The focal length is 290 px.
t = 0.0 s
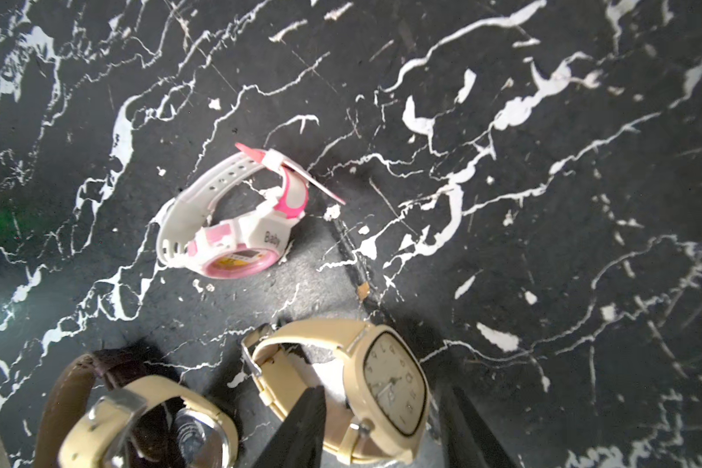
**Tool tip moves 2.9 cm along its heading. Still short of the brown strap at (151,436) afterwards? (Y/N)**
N

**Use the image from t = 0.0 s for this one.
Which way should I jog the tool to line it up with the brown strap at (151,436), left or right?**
left

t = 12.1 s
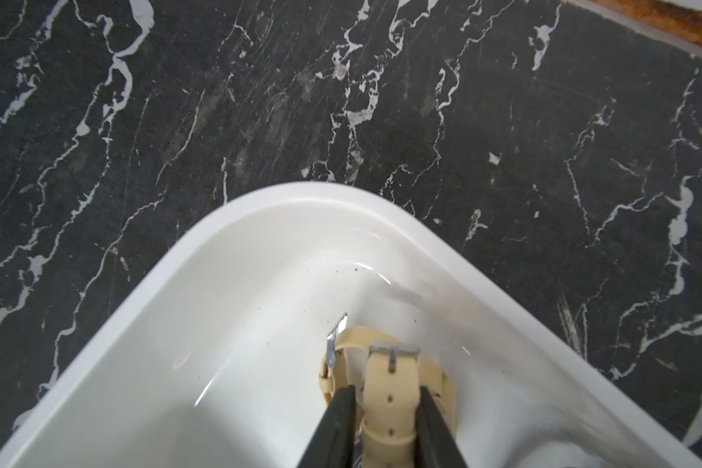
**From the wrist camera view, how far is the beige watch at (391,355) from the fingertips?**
roughly 2.3 cm

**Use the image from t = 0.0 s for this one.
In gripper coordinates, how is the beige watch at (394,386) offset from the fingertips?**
right: 0.2 cm, up: 0.3 cm, forward: 0.2 cm

